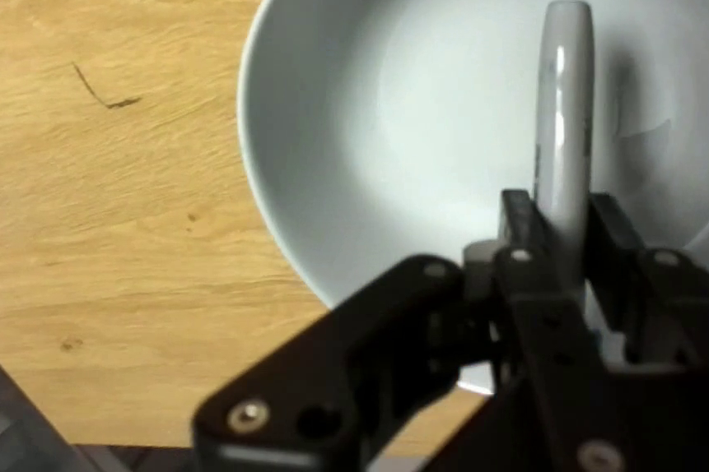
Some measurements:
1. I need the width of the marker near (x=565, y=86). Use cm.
1.4 cm
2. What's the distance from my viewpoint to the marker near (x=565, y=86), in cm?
15.3 cm
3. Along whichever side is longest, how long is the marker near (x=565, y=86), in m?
0.061 m
